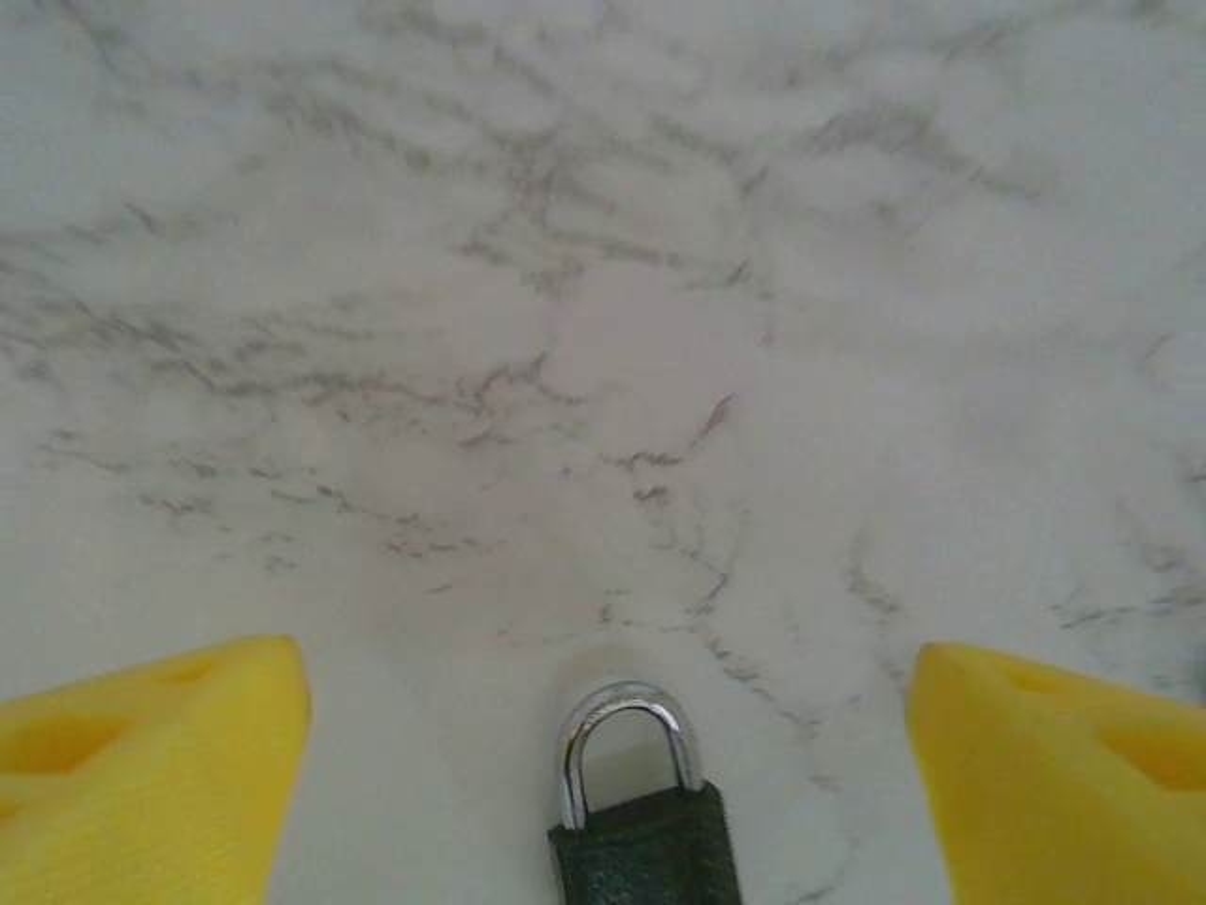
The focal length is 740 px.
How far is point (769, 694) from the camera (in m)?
0.15
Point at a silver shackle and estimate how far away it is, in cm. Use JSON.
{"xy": [626, 696], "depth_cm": 13.7}
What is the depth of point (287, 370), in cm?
12.9
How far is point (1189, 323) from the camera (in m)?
0.19
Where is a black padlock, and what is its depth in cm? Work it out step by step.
Location: (651, 849)
Opposite edges: (560, 792), (718, 792)
Span in the image = 718 - 560 = 158 px
Physical span ≈ 2.9 cm
Distance = focal length · physical span / span in the image = 740 · 2.9 / 158 = 13.6 cm
